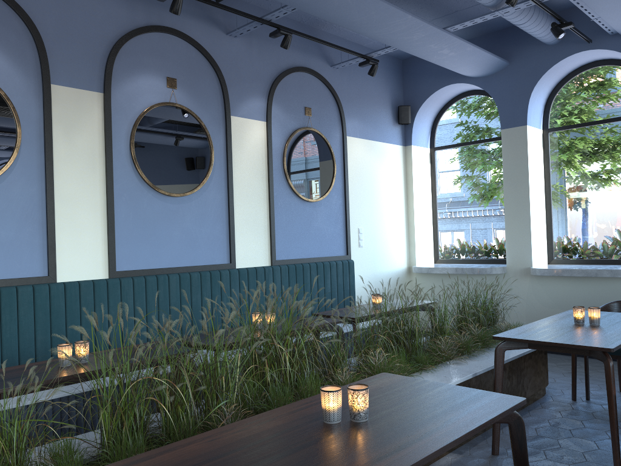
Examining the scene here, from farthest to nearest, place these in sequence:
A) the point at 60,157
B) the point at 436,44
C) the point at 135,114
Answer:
the point at 436,44
the point at 135,114
the point at 60,157

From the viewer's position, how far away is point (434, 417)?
1.94 meters

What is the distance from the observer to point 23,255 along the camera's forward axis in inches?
156

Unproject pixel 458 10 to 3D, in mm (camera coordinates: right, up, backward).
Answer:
(1650, 2474, -5986)

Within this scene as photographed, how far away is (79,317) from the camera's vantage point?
4.17 metres

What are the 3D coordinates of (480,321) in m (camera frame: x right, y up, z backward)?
(1.50, -0.78, -4.75)

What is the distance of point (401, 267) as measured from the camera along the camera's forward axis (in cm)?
742

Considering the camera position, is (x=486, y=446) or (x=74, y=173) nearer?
(x=486, y=446)

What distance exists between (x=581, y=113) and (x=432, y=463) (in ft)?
16.1

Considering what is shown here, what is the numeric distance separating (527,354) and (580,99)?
11.9ft

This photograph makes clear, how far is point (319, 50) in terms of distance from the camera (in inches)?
251

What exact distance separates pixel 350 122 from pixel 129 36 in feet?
9.73

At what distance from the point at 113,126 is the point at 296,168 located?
83.6 inches

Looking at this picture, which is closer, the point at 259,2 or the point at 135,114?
the point at 135,114

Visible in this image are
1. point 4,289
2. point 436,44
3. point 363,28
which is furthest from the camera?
point 436,44

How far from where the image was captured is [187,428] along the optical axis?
2.32m

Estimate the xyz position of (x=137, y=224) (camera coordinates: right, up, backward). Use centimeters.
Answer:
(-148, 8, -463)

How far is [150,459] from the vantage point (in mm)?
1650

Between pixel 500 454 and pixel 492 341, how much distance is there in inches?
42.3

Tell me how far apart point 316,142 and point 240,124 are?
110 centimetres

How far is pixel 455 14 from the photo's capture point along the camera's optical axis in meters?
6.10

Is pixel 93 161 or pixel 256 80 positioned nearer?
pixel 93 161

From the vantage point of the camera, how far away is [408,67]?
296 inches
